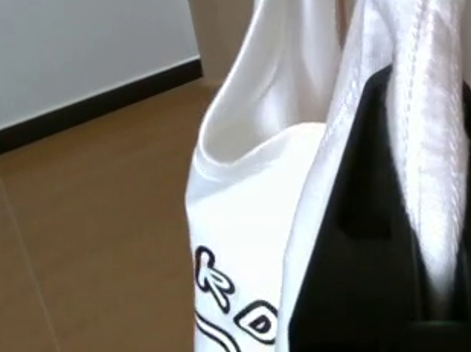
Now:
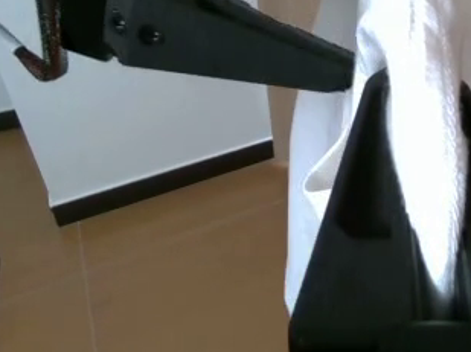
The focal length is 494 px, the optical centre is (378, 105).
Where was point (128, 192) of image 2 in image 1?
[47, 123]
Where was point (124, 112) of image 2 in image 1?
[28, 36]
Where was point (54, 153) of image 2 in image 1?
out of view
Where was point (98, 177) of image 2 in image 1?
[9, 109]
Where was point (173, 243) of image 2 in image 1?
[104, 171]
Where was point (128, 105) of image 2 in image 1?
[33, 29]
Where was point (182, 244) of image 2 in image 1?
[115, 172]
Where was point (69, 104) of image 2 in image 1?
out of view
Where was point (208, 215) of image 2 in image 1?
[139, 140]
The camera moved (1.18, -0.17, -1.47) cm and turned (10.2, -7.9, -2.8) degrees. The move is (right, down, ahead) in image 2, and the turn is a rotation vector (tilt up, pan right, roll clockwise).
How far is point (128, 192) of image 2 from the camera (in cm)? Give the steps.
Match in image 1: (47, 123)
Lens distortion: small
Corrected for the turn = (47, 123) rotated by (-10.2, 7.9, 2.8) degrees = (130, 194)
Parallax in x = 130 - 128 = 2 px, too small to triangulate
Depth by eye ≈ 194.1 cm
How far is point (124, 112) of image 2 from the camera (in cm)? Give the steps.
Match in image 1: (28, 36)
Lens distortion: small
Corrected for the turn = (28, 36) rotated by (-10.2, 7.9, 2.8) degrees = (126, 113)
Parallax in x = 126 - 124 = 2 px, too small to triangulate
Depth by eye ≈ 183.0 cm
